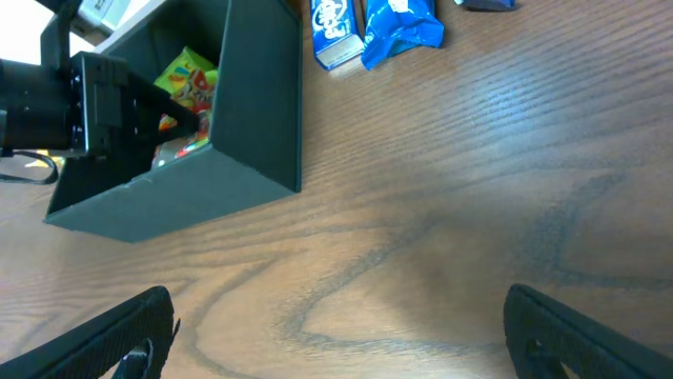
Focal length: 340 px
What vertical offset, in the gripper frame, lies between the small blue packet at (405,27) and the gripper's approach axis, in inches? A rough figure will do. Use signs: + is up.
+3
what's the side-to-side gap from the fingers to the small blue packet at (405,27)
(Unit: inches) A rough figure will do. Count left as positive.
-2
Along the direction of approach, how far does the small blue packet at (405,27) lie ahead of the tips, in inches? A rough figure will do.
7
